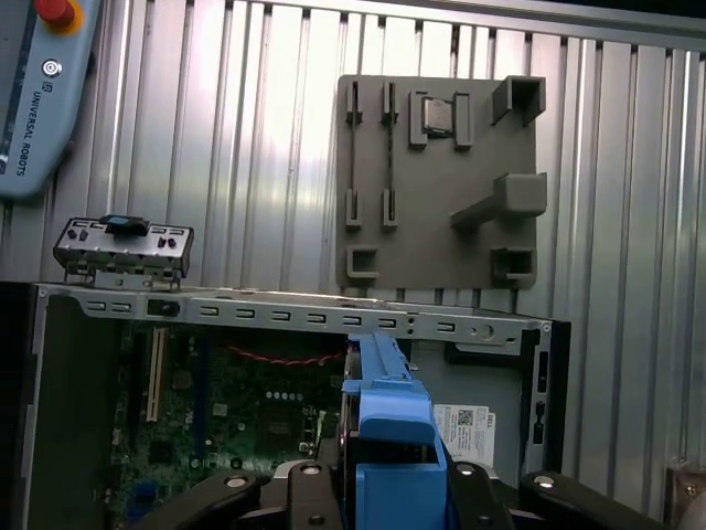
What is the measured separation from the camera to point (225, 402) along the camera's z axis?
16.50 inches

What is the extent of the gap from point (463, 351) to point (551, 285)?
0.229m

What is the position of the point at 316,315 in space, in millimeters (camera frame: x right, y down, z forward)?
(-23, 28, 273)

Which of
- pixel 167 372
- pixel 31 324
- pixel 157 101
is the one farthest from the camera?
pixel 157 101

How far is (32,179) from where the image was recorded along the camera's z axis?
1.307ft

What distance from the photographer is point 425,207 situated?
44.5 cm

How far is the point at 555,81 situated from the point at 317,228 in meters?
0.304

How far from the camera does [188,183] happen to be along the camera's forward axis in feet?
1.448

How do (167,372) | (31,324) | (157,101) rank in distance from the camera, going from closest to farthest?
(31,324) → (167,372) → (157,101)

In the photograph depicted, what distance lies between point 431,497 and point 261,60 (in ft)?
1.489

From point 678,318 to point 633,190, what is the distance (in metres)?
0.147

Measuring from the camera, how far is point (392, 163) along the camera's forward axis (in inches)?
17.12

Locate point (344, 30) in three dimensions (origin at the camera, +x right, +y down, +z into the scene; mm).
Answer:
(-9, -254, 457)

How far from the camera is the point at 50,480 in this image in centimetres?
29.1

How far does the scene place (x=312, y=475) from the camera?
109 millimetres

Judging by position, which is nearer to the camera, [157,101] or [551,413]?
[551,413]

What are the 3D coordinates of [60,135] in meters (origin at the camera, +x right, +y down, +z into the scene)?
(-0.273, -0.127, 0.402)

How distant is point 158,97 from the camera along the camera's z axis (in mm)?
442

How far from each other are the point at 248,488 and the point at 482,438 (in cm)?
22.8

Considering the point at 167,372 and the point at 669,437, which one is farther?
the point at 669,437

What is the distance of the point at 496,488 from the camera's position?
0.109m

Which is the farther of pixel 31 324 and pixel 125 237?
pixel 125 237

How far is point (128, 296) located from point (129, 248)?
55mm
